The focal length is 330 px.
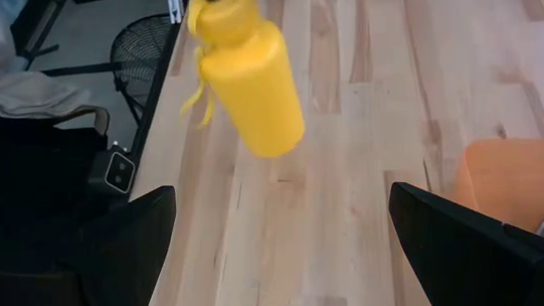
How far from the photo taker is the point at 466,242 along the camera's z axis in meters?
0.079

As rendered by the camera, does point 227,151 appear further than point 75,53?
No

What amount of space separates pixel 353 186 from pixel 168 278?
0.231 meters

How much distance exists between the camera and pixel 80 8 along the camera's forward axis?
223.9cm

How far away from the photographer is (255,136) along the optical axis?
12.01 inches

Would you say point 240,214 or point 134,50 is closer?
point 240,214

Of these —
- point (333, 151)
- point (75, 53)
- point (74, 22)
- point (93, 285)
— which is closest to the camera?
point (93, 285)

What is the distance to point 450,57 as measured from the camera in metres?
0.425

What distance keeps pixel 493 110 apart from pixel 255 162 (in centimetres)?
28.2

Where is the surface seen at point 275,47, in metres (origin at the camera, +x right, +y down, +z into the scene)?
(0.002, -0.081, 0.250)

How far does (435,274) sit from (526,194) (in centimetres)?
31.6

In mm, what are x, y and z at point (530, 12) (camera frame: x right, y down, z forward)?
(338, -184, 433)

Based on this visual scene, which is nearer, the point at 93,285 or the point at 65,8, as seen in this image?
the point at 93,285

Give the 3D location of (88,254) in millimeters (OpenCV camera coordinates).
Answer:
(-36, 20, 62)

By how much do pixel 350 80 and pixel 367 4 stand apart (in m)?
0.149

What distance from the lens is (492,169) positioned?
0.327 m

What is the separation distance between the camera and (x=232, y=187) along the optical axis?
15.80 inches

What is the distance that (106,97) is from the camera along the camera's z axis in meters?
1.734

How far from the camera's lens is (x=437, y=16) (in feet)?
1.516

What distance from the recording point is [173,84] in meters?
0.506

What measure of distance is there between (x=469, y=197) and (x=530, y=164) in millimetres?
89

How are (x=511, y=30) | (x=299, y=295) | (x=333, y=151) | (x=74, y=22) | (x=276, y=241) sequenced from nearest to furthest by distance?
(x=299, y=295)
(x=276, y=241)
(x=333, y=151)
(x=511, y=30)
(x=74, y=22)
